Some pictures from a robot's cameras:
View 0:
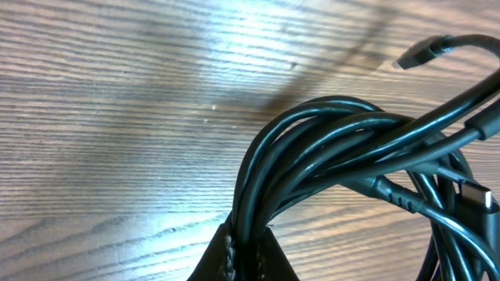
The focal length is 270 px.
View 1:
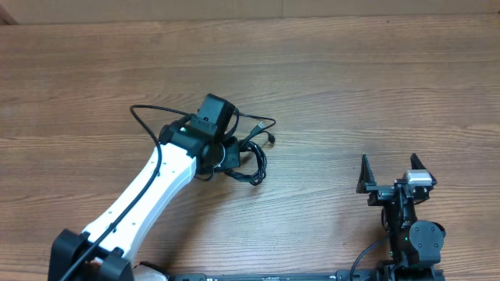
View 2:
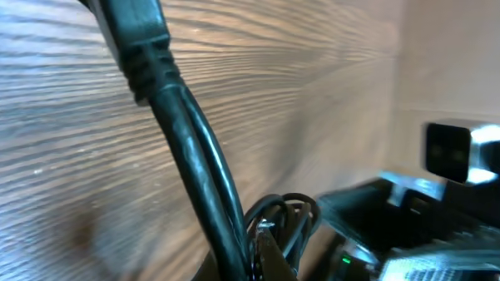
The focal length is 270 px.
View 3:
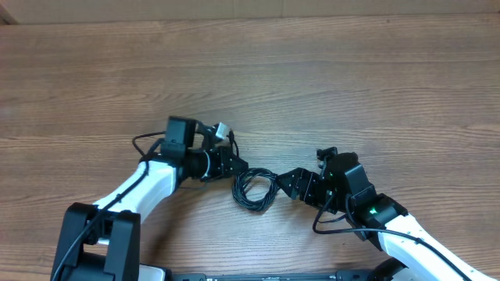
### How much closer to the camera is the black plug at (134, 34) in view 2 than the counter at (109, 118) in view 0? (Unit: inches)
5in

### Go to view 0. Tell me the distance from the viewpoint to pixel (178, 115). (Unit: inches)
7in

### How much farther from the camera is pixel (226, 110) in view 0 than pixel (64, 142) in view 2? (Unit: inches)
3in

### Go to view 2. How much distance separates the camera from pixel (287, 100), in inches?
10in

